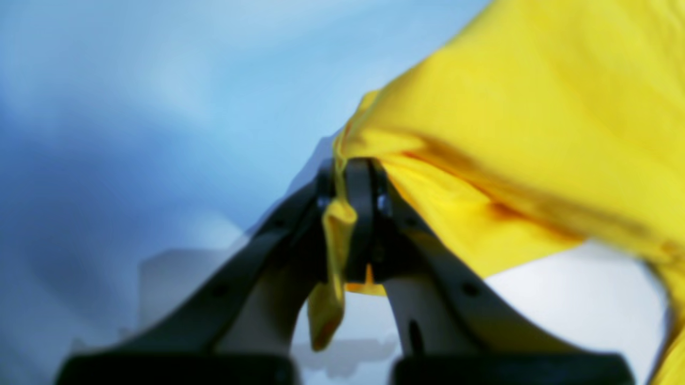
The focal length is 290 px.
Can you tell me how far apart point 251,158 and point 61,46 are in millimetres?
127

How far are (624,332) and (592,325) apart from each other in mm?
21

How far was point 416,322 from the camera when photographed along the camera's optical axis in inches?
3.02

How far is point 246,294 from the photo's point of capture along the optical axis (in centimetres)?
6.2

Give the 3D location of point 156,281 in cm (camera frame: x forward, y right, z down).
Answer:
(16.8, -11.1, 5.0)

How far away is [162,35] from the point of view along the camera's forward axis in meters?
0.169

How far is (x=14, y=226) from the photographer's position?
0.523 ft

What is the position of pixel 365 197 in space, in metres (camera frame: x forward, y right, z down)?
(0.094, 0.006, 0.000)

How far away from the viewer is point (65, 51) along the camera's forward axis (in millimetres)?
164

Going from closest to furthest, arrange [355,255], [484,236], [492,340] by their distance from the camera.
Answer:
[492,340]
[355,255]
[484,236]

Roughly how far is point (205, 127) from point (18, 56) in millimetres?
113

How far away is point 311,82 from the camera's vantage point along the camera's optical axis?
6.78 inches

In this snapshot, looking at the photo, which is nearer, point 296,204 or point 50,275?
point 296,204

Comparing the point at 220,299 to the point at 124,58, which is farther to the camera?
the point at 124,58

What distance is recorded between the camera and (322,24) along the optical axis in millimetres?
173

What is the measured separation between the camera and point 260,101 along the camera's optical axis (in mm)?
171

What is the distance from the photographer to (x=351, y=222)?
0.302ft

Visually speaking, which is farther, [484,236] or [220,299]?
[484,236]

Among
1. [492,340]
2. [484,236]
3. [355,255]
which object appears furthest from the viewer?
[484,236]

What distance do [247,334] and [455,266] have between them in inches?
1.96

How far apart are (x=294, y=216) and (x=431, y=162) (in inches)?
3.38

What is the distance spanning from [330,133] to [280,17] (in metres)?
0.076

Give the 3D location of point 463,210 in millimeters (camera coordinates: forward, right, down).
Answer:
(155, 61, 8)
